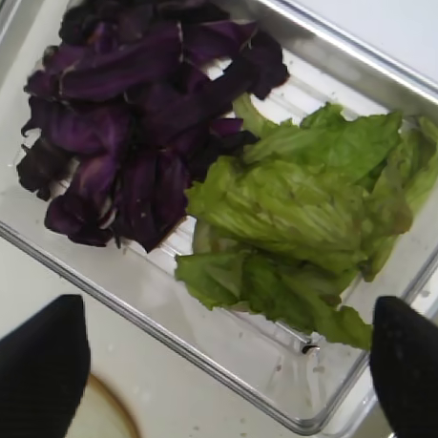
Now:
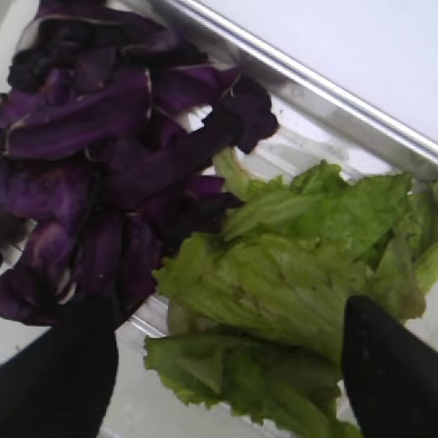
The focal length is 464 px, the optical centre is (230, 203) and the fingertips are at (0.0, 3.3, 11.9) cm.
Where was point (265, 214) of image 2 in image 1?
[278, 145]
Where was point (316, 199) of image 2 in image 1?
[321, 132]
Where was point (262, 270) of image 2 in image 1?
[276, 191]
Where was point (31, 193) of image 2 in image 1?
[80, 130]
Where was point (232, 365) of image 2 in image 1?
[250, 270]
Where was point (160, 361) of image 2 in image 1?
[188, 272]
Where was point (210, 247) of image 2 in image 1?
[233, 168]
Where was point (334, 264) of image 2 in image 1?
[336, 187]
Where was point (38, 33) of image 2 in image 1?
out of view
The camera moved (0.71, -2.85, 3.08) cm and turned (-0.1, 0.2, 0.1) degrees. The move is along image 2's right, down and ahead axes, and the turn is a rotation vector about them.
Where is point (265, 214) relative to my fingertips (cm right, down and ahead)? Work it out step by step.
In image 1: (278, 145)
Lens distortion: small
With the camera's turn undone = (278, 145) rotated by (0.1, -0.2, -0.1) degrees = (276, 144)
Shift in y = 144 - 214 = -70 px
Pixels from centre = 144 - 203 = -59 px
Depth = (focal length * move down - pixels from centre * move ahead) / shift = (464 * (-2.85) - (-59) * 3.08) / (-70) = (-1322.4 - (-181.72)) / (-70) = -1140.68 / (-70) = 16.3 cm
Right of the camera = (x - centre x) * depth / focal length = (265 - 230) * 16.3 / 464 = 1.2 cm
Down from the camera = (y - centre y) * depth / focal length = (214 - 203) * 16.3 / 464 = 0.4 cm
From the fingertips = (right, down, depth) - fingertips = (1.2, 0.4, 16.3) - (0.0, 3.3, 11.9) = (1.2, -2.9, 4.4) cm
Between the fingers? no
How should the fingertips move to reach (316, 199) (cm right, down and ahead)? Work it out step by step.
In image 1: (321, 132)
Lens distortion: small
With the camera's turn undone = (321, 132) rotated by (0.1, -0.2, -0.1) degrees = (319, 131)
Shift in y = 131 - 199 = -68 px
Pixels from centre = 131 - 203 = -72 px
Depth = (focal length * move down - pixels from centre * move ahead) / shift = (464 * (-2.85) - (-72) * 3.08) / (-68) = (-1322.4 - (-221.76)) / (-68) = -1100.64 / (-68) = 16.2 cm
Right of the camera = (x - centre x) * depth / focal length = (316 - 230) * 16.2 / 464 = 3.0 cm
Down from the camera = (y - centre y) * depth / focal length = (199 - 203) * 16.2 / 464 = -0.1 cm
From the fingertips = (right, down, depth) - fingertips = (3.0, -0.1, 16.2) - (0.0, 3.3, 11.9) = (3.0, -3.4, 4.3) cm
Between the fingers? no
